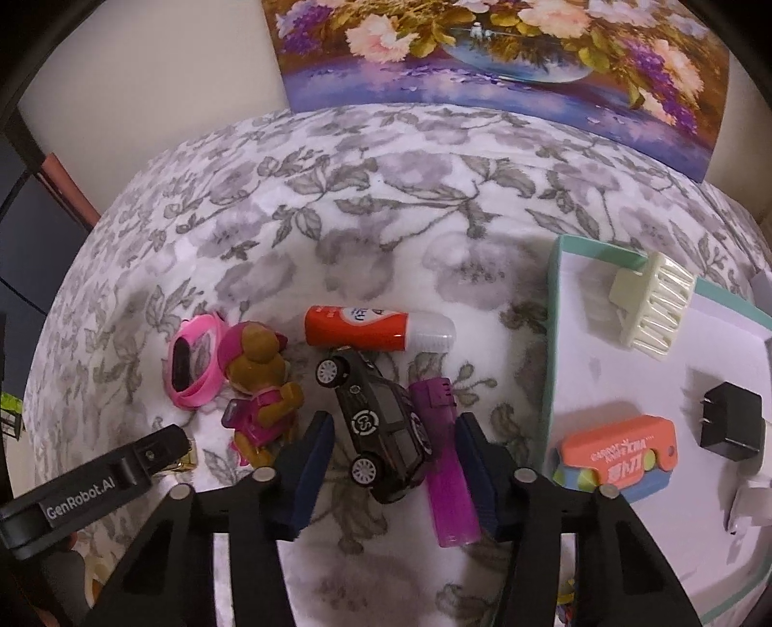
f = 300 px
[request] I want to know how far the orange bus-shaped toy at column 617, row 457 is from the camera.
[reply] 9.4 centimeters.
[request] I want to know how far the teal-rimmed box at column 552, row 337 is from the camera.
[reply] 12.2 centimeters.
[request] I want to know how far the dog figurine at column 261, row 381 is from the camera.
[reply] 13.4 centimeters.
[request] I want to know how far the black toy car at column 381, row 425 is from the camera.
[reply] 11.1 centimeters.
[request] I want to know how far the pink wristband at column 193, row 365 is from the camera.
[reply] 17.4 centimeters.
[request] I want to know how far the orange tube at column 366, row 328 is from the camera.
[reply] 14.1 centimeters.
[request] How much jaw opening does the orange tube at column 366, row 328 require?
[reply] 2.0 centimeters.
[request] What's the camera depth reading for the purple lighter at column 449, row 472?
[reply] 12.1 centimeters.
